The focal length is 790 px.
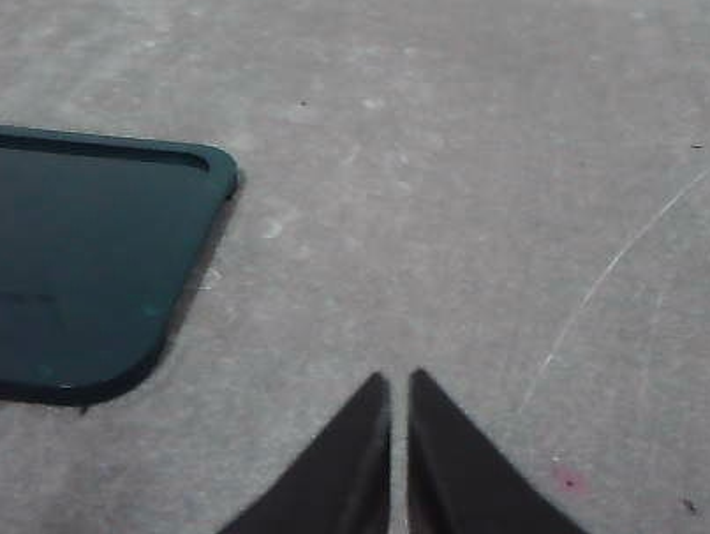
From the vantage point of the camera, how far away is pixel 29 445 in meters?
0.256

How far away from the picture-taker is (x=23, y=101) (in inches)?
17.08

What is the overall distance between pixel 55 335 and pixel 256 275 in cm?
7.8

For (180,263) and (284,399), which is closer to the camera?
(284,399)

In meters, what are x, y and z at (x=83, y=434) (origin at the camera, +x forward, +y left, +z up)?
(0.261, 0.085, -0.052)

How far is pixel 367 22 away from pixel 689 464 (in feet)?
1.297

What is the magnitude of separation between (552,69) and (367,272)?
10.09 inches

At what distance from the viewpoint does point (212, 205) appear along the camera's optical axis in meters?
0.355

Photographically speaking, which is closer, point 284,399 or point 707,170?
point 284,399

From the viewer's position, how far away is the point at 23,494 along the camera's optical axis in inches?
9.55

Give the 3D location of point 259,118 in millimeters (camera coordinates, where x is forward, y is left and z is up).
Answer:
(435, 52, 82)

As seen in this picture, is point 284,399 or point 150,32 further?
point 150,32

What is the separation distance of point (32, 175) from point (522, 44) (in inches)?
13.24

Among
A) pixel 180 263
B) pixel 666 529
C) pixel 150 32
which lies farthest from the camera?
pixel 150 32

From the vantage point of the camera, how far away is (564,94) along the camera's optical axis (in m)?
0.484

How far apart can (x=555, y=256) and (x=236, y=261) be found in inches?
5.48

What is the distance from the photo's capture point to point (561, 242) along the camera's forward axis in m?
0.357

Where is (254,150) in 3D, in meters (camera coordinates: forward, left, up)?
(0.407, 0.052, 0.060)

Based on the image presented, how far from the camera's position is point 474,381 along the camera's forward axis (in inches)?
11.31

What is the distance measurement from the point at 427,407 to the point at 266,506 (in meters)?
0.030

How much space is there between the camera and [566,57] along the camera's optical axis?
0.531m

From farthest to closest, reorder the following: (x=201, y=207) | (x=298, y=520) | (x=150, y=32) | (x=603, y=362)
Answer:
(x=150, y=32), (x=201, y=207), (x=603, y=362), (x=298, y=520)

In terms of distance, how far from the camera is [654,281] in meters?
0.339
